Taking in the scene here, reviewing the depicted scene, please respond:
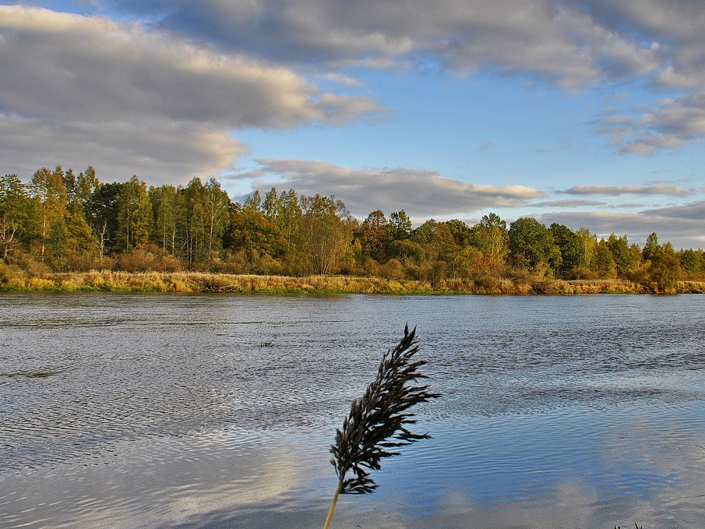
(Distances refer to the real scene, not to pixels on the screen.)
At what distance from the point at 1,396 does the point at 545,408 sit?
8987mm

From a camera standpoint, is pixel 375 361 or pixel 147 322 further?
pixel 147 322

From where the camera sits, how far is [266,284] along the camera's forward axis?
2281 inches

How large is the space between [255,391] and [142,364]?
172 inches

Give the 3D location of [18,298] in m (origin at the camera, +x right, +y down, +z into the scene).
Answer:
(-21.37, 2.21, 39.65)

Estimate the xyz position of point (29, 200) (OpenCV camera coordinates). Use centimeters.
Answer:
(-4067, -805, 7790)

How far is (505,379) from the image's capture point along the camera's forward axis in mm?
12020

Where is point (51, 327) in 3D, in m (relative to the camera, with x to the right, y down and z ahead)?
(-10.63, 2.25, 21.84)

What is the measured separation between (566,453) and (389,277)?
196 ft

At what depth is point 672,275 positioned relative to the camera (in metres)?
76.0

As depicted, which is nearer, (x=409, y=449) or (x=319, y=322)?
(x=409, y=449)

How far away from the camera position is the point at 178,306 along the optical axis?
3539 cm

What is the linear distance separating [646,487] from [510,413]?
11.0ft

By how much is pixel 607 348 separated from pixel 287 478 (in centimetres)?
1422

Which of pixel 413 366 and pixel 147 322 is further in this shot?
pixel 147 322

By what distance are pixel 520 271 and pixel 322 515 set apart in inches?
2816

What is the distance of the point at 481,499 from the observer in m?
5.40

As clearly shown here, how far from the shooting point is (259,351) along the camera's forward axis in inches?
642

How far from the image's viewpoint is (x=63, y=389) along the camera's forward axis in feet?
36.1

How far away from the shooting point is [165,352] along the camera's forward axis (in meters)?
16.1

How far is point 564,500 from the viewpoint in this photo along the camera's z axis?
535cm

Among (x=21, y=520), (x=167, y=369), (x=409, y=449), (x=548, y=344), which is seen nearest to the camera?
(x=21, y=520)

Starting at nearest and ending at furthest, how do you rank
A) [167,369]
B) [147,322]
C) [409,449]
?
1. [409,449]
2. [167,369]
3. [147,322]
